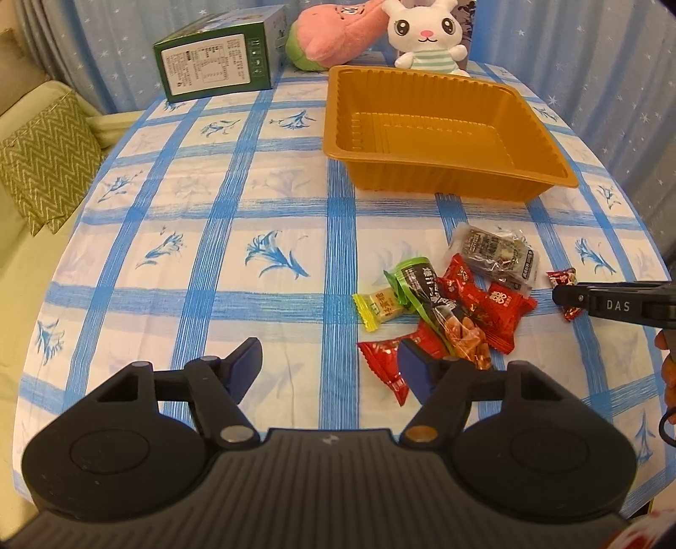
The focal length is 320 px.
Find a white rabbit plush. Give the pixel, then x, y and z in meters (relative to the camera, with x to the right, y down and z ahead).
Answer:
(427,36), at (0.151, -0.359, 0.376)

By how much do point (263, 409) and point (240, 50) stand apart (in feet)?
1.661

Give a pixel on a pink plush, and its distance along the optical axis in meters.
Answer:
(333,33), 0.432 meters

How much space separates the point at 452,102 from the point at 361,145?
0.161m

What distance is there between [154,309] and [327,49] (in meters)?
0.464

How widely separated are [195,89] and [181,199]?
281 millimetres

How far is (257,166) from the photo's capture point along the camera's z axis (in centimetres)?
35.2

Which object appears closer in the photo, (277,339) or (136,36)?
(277,339)

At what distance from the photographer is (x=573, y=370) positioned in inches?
8.07

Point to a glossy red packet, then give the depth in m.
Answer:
(382, 365), 0.196 m

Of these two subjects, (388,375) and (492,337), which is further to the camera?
(492,337)

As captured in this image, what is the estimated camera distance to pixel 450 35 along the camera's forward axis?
1.212 ft

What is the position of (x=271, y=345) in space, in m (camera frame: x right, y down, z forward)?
(-0.045, 0.060, 0.234)

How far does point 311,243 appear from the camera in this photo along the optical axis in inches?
11.32

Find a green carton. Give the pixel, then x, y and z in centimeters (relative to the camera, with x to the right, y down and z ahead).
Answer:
(217, 55), at (-18.6, -35.0, 41.1)

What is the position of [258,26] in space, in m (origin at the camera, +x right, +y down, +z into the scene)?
(-0.112, -0.377, 0.378)

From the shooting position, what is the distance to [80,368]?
0.213 m

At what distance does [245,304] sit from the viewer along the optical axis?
254 mm

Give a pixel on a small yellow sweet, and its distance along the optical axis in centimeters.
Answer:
(377, 308), 23.7 centimeters

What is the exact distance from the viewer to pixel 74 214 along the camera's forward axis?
32.02 inches

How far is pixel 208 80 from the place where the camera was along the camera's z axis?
44.8 centimetres

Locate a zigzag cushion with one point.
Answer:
(46,156)

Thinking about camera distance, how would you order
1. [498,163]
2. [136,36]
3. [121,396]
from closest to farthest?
[121,396], [498,163], [136,36]
